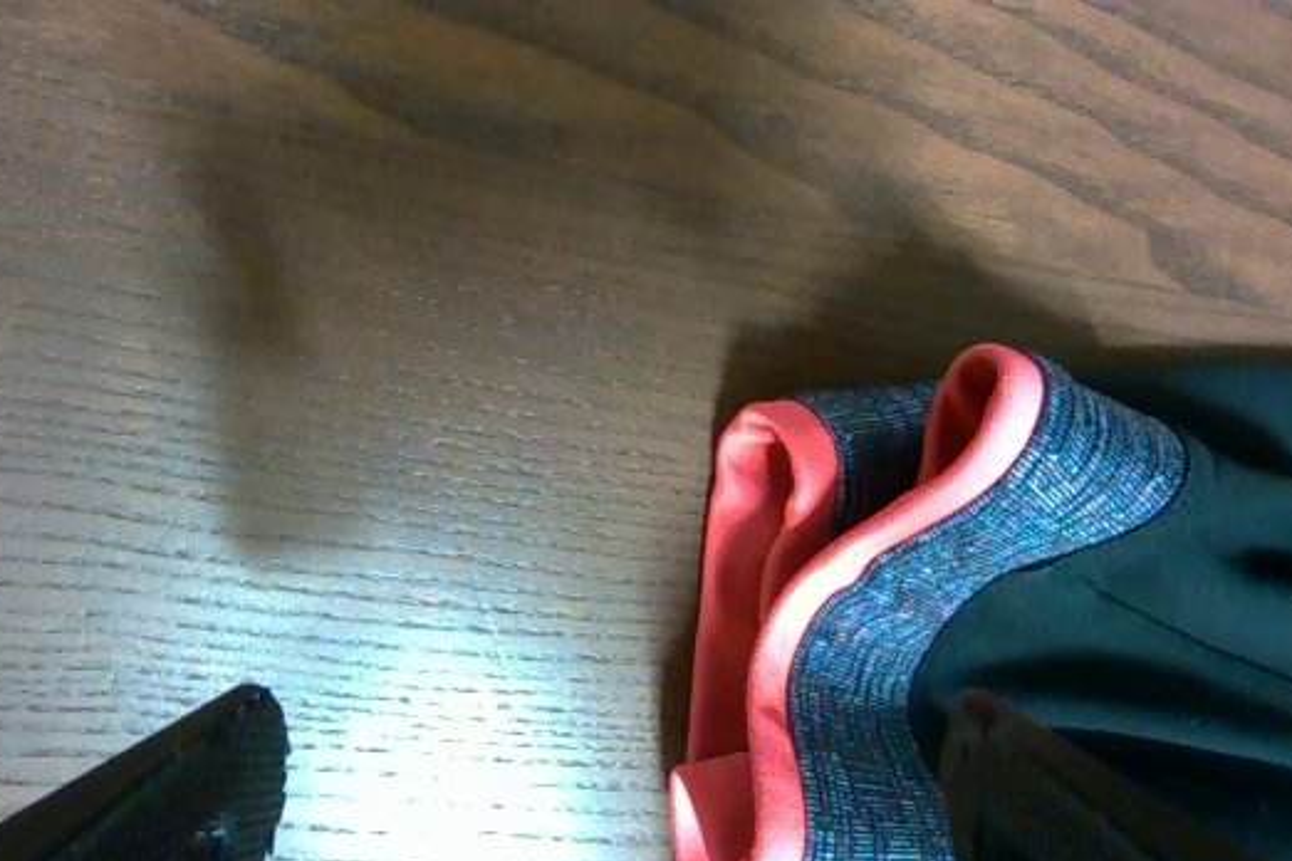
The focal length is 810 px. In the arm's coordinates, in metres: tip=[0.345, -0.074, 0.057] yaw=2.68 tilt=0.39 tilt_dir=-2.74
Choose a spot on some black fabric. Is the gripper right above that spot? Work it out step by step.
Black fabric: pixel (1186, 644)
Spot straight below the gripper: (509, 560)
Gap right in the picture ≈ 0.162 m
Gap up in the picture ≈ -0.028 m
Picture right, in the arm's axes = (cos(yaw), sin(yaw)) = (cos(2.68), sin(2.68)) = (-0.895, 0.445)
Picture up, in the arm's axes = (-sin(yaw), cos(yaw)) = (-0.445, -0.895)
Move = gap right · picture right + gap up · picture up = 0.162 · (-0.895, 0.445) + (-0.028) · (-0.445, -0.895) = (-0.133, 0.097) m
Target = tip + move = (0.345, -0.074) + (-0.133, 0.097) = (0.212, 0.023) m
Length of the move = √((-0.133)² + 0.097²) = 0.165 m
Lined up (within 0.02 m)? 0.165 ≥ 0.02, so no
